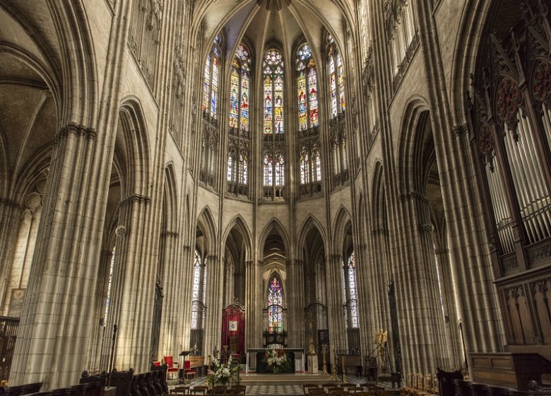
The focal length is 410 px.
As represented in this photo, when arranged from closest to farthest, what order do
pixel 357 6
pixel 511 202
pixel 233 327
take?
pixel 511 202, pixel 357 6, pixel 233 327

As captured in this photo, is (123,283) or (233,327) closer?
(123,283)

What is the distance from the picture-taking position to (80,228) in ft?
34.8

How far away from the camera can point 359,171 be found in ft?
80.9

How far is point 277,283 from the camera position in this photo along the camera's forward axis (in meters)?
45.4

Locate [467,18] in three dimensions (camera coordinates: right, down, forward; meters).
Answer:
(4.95, -4.64, 10.64)

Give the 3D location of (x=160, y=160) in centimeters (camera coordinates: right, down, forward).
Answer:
(-497, -163, 1773)

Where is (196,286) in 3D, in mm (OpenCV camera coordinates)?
(-6230, 6956, 32594)

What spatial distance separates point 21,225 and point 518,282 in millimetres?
24088

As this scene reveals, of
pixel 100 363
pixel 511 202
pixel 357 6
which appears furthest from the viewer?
pixel 357 6

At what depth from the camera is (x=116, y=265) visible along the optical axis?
51.1 feet

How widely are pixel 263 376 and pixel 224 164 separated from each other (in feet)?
49.3

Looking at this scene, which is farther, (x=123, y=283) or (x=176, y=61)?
(x=176, y=61)

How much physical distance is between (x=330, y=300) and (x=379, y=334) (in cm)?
798

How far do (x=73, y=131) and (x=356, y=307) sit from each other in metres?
24.7

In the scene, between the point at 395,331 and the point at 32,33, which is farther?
the point at 395,331

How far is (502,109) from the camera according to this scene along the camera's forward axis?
8.92 metres

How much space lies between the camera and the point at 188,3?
990 inches

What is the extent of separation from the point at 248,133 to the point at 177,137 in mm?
9913

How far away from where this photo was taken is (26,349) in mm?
9359

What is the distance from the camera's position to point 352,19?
25.6 metres

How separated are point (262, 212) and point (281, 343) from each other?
29.6 feet

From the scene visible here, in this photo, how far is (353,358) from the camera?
78.4 feet
